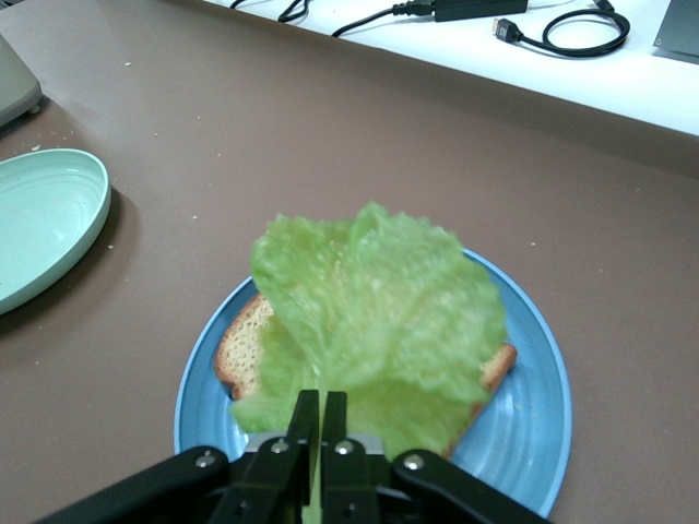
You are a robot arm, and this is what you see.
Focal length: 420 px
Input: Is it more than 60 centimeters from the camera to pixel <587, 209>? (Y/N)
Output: N
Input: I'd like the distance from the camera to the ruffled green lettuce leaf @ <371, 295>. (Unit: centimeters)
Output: 17.8 centimeters
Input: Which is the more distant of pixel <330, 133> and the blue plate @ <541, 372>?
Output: pixel <330, 133>
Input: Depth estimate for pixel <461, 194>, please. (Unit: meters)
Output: 0.318 meters
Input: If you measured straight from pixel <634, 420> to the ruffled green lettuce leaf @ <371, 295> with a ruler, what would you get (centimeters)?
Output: 14.8 centimeters
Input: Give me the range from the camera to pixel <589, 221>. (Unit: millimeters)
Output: 285 millimeters
